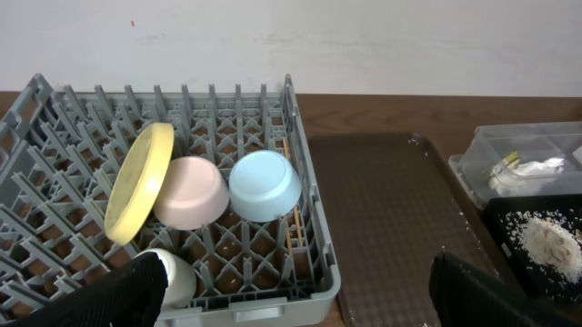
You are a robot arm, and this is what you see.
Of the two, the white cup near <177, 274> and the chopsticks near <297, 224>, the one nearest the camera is the white cup.
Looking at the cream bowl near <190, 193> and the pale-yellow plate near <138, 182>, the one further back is the cream bowl.
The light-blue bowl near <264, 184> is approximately one hundred nine millimetres in width.
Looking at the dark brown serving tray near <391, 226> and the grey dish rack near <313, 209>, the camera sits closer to the grey dish rack.
